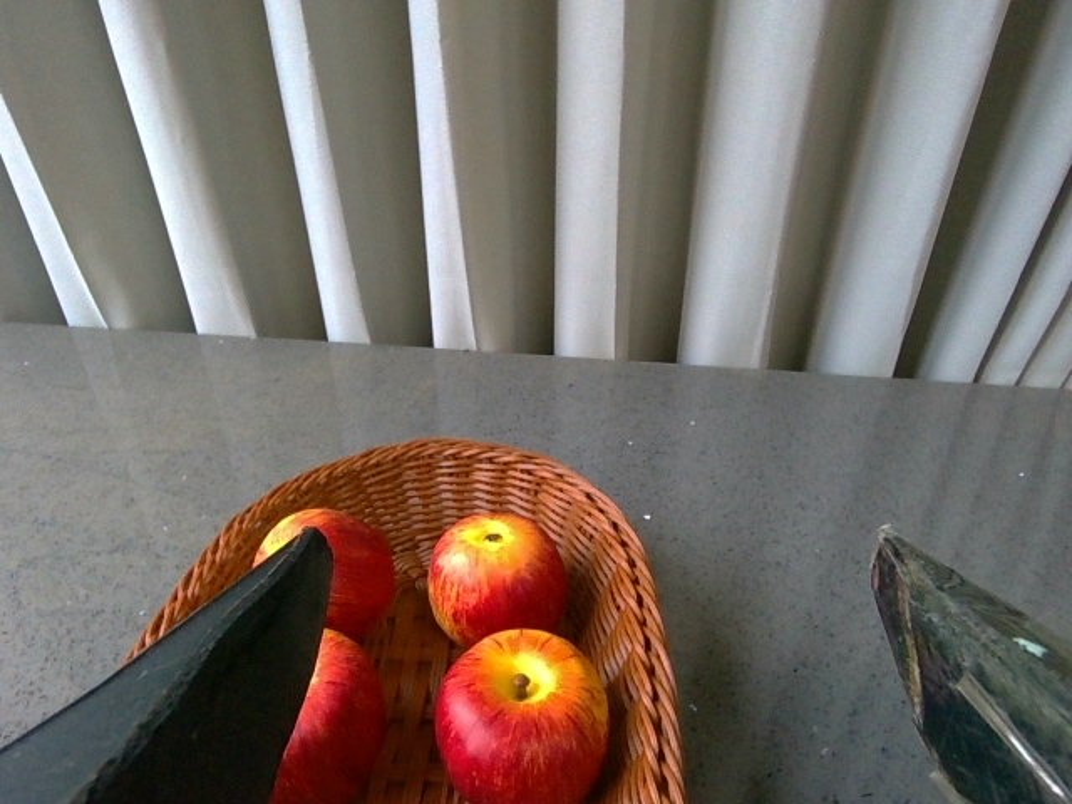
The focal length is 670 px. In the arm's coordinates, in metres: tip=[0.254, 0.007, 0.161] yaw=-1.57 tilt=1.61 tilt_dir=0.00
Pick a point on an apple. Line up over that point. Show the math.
Apple: at (523, 721)
Going straight down, the gripper lands: below the image
Error right in the image ~ -0.010 m
Error up in the image ~ 0.087 m
Image right, in the arm's axes = (cos(yaw), sin(yaw)) = (cos(-1.57), sin(-1.57)) = (0.001, -1.000)
Image up, in the arm's axes = (-sin(yaw), cos(yaw)) = (1.000, 0.001)
Move = error right * image right + error up * image up = -0.010 * (0.001, -1.000) + 0.087 * (1.000, 0.001) = (0.087, 0.010) m
New position = tip + move = (0.254, 0.007) + (0.087, 0.010) = (0.341, 0.017) m
Distance to move = sqrt(0.087**2 + 0.010**2) = 0.088 m
Lined up to begin with (within 0.02 m)? 0.088 >= 0.02, so no
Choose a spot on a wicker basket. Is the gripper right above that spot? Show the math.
Wicker basket: at (414, 486)
Going straight down, the gripper lands: below the image
Error right in the image ~ -0.080 m
Error up in the image ~ 0.276 m
Image right, in the arm's axes = (cos(yaw), sin(yaw)) = (cos(-1.57), sin(-1.57)) = (0.001, -1.000)
Image up, in the arm's axes = (-sin(yaw), cos(yaw)) = (1.000, 0.001)
Move = error right * image right + error up * image up = -0.080 * (0.001, -1.000) + 0.276 * (1.000, 0.001) = (0.276, 0.080) m
New position = tip + move = (0.254, 0.007) + (0.276, 0.080) = (0.530, 0.087) m
Distance to move = sqrt(0.276**2 + 0.080**2) = 0.287 m
Lined up (within 0.02 m)? 0.287 >= 0.02, so no
